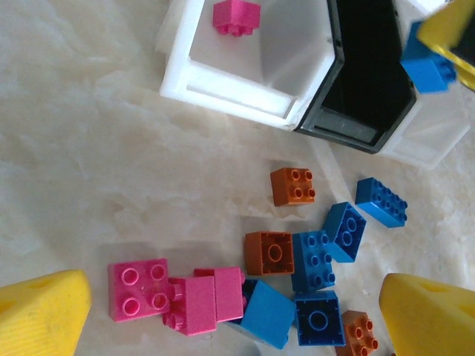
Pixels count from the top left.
> For the pink brick at pixel x=139, y=287, what's the left/right correction for the gripper?
Options: left: 6 centimeters | right: 6 centimeters
left: 6 centimeters
> remaining fingertip advance to the pink brick at pixel x=139, y=287?
Options: 10 centimeters | 1 centimeter | 5 centimeters | 3 centimeters
5 centimeters
> Which side would I find the blue brick at pixel x=319, y=322 on relative to my fingers, left or right?
Options: right | left
right
> In the direction the fingers point, how far is the blue brick at pixel x=319, y=322 ahead of the jaws?
Options: 5 centimeters | 7 centimeters
7 centimeters
> need the TCP aimed at the blue brick at pixel x=319, y=322, camera frame up or down?
Options: up | down
down
> What is the up/down distance the TCP must travel in the tool frame to align with the pink brick at pixel x=139, y=287?
Options: up: 6 centimeters | down: 6 centimeters
down: 6 centimeters
